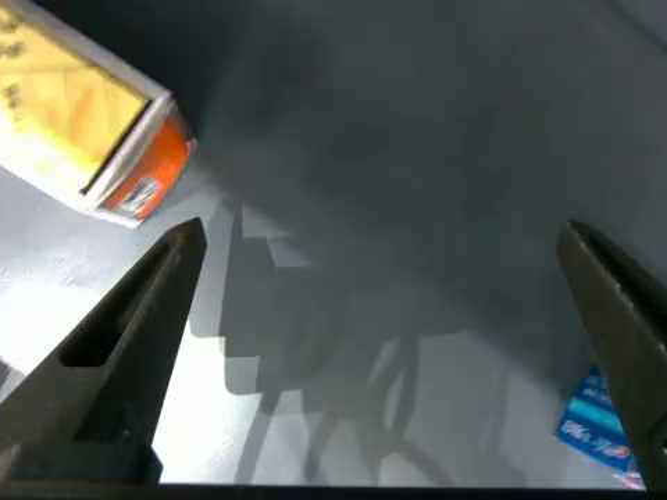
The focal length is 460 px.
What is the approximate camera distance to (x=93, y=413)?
68mm

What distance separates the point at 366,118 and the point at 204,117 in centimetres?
5.9

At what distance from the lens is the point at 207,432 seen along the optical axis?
0.168m

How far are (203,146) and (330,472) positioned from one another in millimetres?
133

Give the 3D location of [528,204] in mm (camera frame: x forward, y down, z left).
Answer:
(185, -19, -80)

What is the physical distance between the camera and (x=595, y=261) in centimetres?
9.8

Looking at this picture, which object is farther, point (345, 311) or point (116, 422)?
point (345, 311)

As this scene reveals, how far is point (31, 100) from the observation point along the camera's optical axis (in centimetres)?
10.7

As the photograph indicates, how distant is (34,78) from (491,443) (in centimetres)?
20.0

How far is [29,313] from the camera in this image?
155mm

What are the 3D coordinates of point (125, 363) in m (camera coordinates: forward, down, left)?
(0.078, 0.019, 0.035)

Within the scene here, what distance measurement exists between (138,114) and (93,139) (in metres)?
0.012

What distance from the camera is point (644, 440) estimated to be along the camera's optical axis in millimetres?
82

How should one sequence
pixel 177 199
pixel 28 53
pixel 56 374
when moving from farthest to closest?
pixel 177 199
pixel 28 53
pixel 56 374

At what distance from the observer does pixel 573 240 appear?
10.9 centimetres

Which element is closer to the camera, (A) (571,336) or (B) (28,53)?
(B) (28,53)

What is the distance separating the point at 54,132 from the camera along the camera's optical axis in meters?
0.108

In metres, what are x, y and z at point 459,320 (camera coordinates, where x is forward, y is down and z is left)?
(0.183, 0.028, -0.051)

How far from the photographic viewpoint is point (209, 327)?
168mm

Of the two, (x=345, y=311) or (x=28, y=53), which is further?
(x=345, y=311)

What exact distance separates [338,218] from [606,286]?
0.099 metres

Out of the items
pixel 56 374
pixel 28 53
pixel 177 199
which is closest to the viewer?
pixel 56 374

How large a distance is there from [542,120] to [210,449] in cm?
18.2
